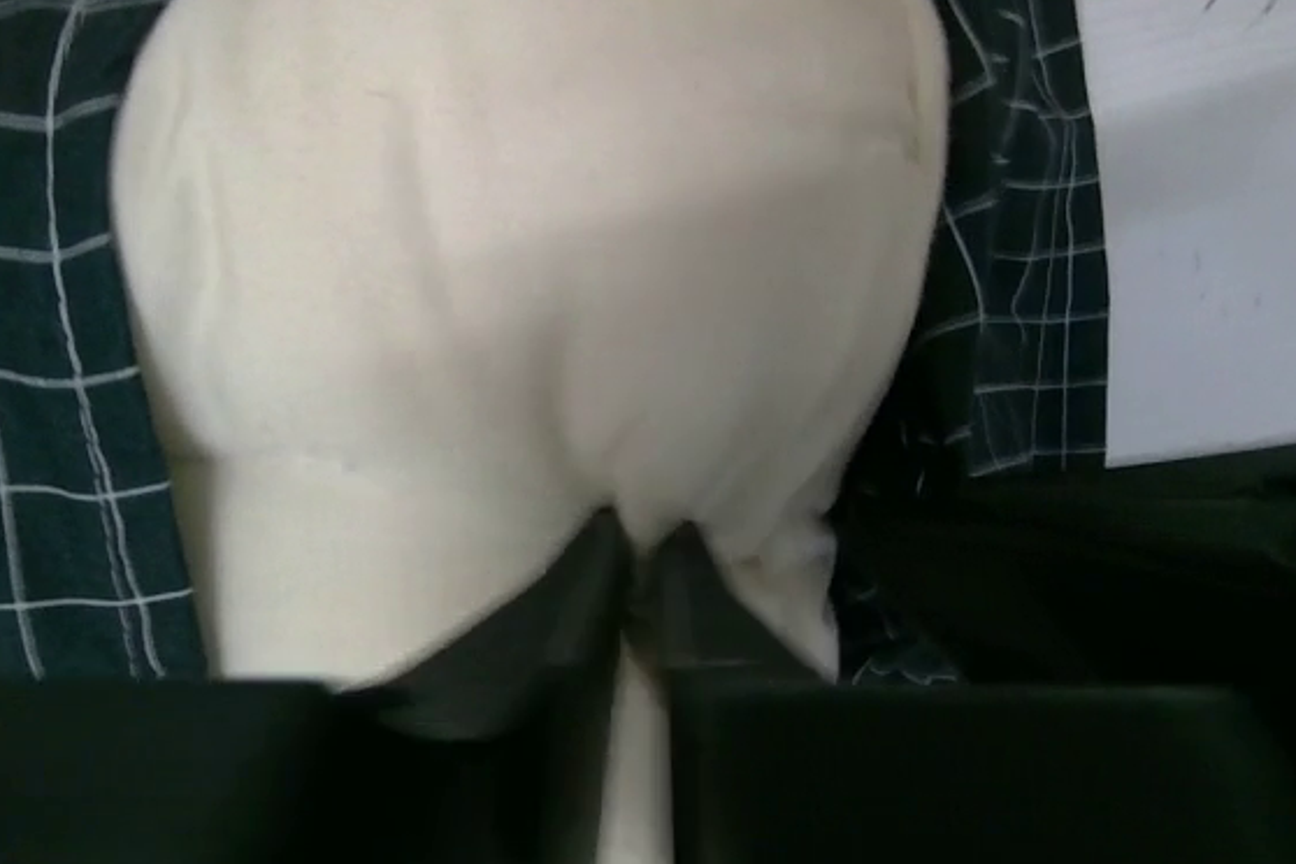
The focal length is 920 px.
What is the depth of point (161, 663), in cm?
14.5
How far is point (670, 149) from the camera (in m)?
0.117
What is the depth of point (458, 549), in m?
0.132
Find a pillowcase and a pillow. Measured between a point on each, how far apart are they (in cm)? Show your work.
Pillowcase: pixel (26, 333), depth ≈ 12.8 cm
Pillow: pixel (537, 240), depth ≈ 11.8 cm
Offset in the image plane ≈ 7.5 cm
Depth offset = 12.8 − 11.8 = 1.0 cm
Total distance = √(offset in the image plane² + depth offset²) = √(7.5² + 1.0²) = 7.6 cm
